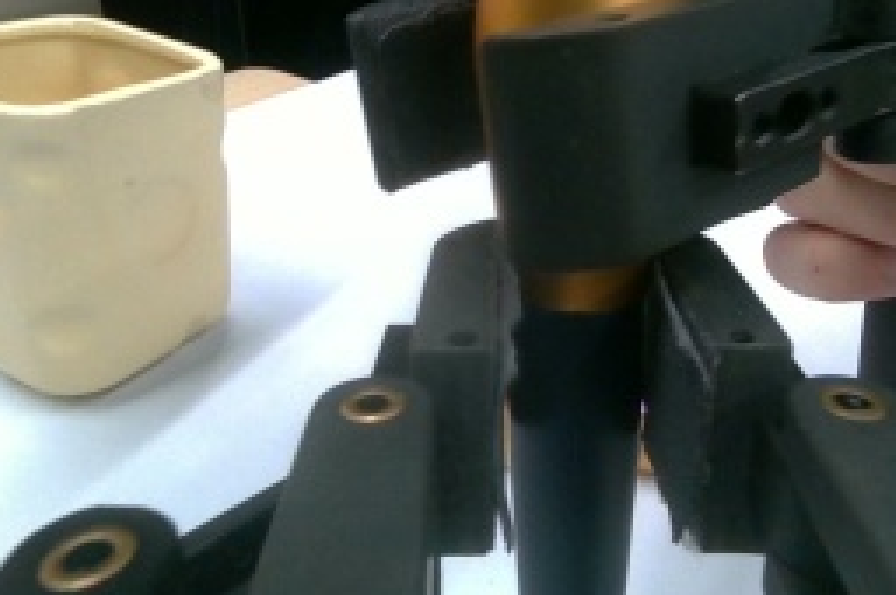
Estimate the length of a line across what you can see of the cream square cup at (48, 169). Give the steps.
Real size ~ 13.4 cm
Edge pixels: (43, 18), (56, 393)
Size in pixels = sqrt((56 - 43)**2 + (393 - 18)**2) = 375 px
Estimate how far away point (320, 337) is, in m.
0.312
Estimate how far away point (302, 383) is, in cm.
28.7
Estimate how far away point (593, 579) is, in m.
0.090
